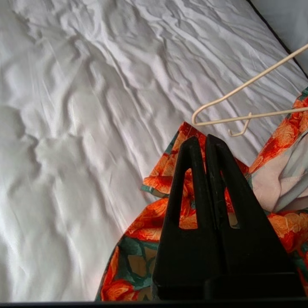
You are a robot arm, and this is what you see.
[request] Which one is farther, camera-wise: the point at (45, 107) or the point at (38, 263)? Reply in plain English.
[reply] The point at (45, 107) is deeper.
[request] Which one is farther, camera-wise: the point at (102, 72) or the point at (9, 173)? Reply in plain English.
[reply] The point at (102, 72) is deeper.
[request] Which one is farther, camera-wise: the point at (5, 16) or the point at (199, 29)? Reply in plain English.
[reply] The point at (199, 29) is deeper.
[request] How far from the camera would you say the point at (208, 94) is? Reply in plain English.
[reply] Approximately 56.7 centimetres.
